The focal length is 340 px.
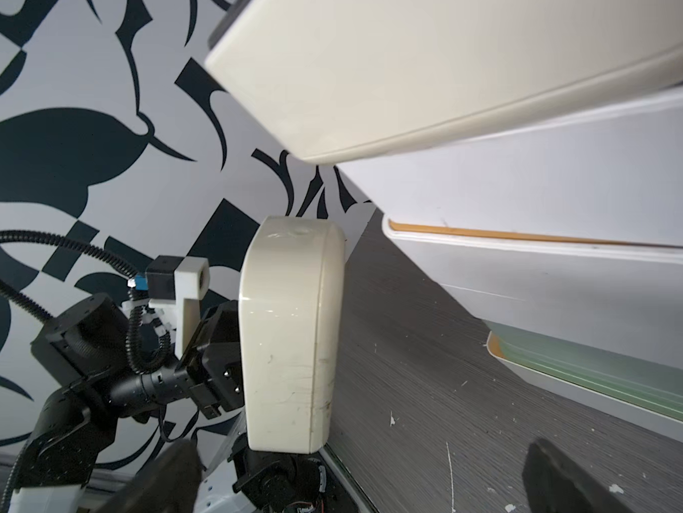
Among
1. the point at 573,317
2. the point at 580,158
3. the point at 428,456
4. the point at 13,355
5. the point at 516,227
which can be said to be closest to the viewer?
the point at 580,158

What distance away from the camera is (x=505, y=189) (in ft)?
0.383

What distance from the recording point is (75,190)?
57.6cm

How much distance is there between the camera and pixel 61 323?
0.341 m

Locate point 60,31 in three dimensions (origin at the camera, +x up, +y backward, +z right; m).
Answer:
(0.312, -0.540, -0.415)

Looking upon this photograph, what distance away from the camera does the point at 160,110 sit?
61.8 centimetres

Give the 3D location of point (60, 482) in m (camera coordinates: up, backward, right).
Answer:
(-0.202, -0.343, -0.268)

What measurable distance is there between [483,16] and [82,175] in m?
0.680

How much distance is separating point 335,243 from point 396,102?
0.158 m

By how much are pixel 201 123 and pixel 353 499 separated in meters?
0.648

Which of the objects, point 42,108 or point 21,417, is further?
point 21,417

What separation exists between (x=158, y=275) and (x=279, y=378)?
147 mm

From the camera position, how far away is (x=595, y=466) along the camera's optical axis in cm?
32.2

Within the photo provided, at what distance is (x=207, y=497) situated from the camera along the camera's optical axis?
47.0 centimetres

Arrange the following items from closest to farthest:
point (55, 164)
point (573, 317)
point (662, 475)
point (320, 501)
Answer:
point (573, 317) < point (662, 475) < point (320, 501) < point (55, 164)

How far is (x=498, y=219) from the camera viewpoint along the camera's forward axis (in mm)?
136

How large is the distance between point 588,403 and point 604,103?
377mm

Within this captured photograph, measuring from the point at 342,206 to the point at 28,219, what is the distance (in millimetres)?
560

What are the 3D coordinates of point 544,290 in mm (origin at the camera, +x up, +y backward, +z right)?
(-15, -158, 99)

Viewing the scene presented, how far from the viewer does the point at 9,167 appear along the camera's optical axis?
0.535 m

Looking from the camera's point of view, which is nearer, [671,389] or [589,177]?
[589,177]

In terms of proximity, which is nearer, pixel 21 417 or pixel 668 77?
pixel 668 77

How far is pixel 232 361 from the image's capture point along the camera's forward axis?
32.5cm
